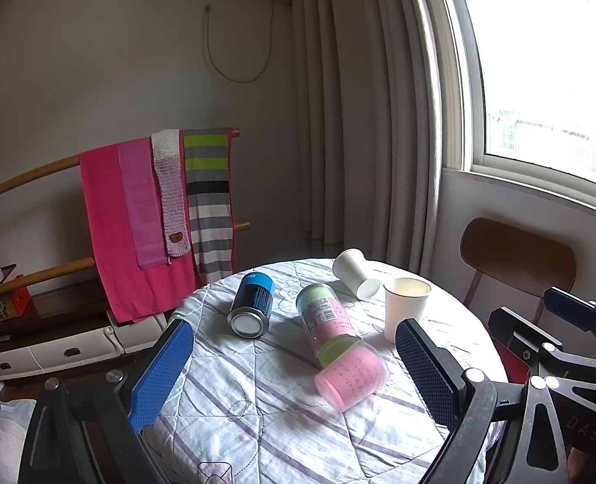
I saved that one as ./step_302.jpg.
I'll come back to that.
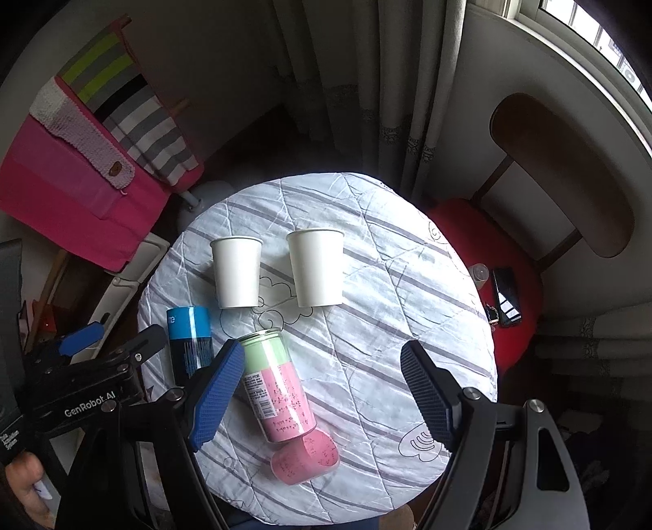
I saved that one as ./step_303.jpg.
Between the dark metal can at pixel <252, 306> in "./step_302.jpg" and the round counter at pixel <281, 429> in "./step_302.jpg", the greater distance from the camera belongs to the dark metal can.
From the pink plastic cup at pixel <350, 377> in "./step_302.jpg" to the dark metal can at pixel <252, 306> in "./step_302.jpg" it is 18.4cm.
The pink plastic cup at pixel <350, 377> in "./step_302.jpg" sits 24.0cm from the camera.
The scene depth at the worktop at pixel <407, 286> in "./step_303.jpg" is 31.5cm.
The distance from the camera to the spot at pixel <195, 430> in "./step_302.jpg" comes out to 21.4cm.
